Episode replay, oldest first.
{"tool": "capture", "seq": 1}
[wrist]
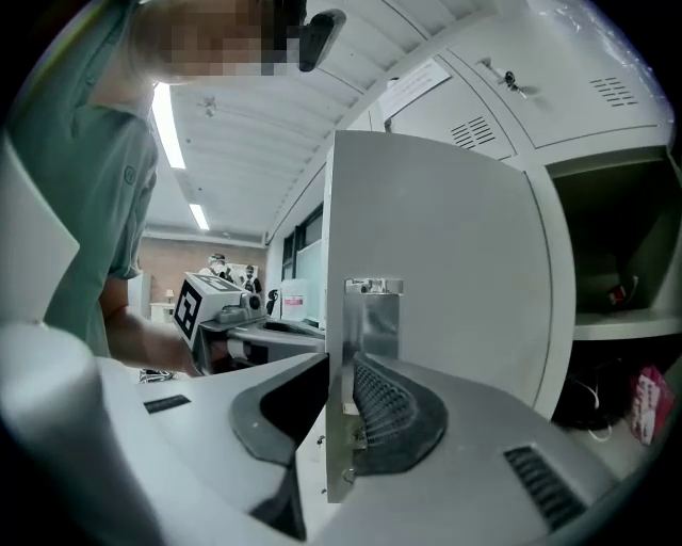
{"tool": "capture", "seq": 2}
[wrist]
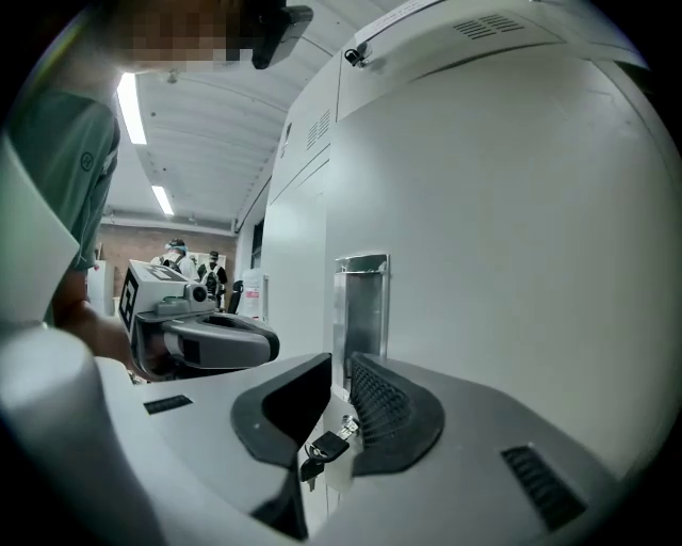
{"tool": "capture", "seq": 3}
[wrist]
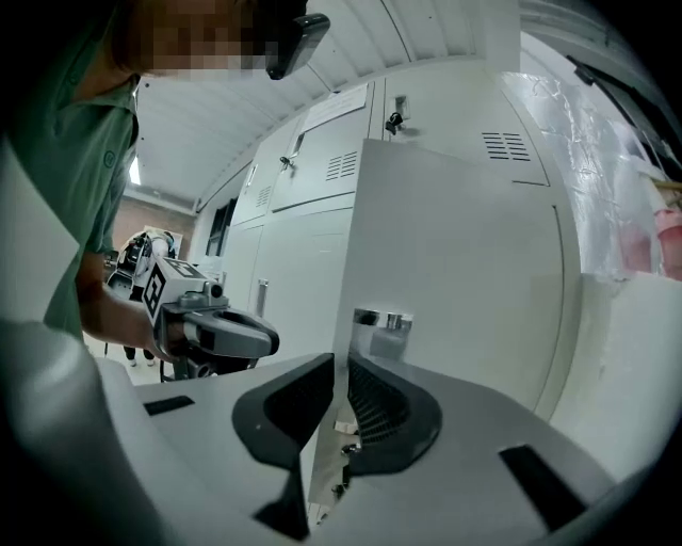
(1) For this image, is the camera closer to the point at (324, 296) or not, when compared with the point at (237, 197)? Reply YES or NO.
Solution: YES.
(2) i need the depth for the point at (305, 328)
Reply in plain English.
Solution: Maybe 27 cm.
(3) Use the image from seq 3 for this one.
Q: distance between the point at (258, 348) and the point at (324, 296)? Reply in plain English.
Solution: Looks like 14 cm.
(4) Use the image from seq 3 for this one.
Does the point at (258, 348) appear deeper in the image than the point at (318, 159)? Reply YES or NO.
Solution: NO.
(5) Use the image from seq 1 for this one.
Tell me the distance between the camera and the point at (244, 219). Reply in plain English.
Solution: That's 319 cm.
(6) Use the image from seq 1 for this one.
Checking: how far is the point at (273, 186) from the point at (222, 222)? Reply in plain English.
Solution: Looks like 197 cm.
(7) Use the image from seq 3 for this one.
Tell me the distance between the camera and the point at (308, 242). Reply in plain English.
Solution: Depth: 30 cm.
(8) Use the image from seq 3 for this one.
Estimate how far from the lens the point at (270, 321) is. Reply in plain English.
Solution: Roughly 33 cm from the viewpoint.
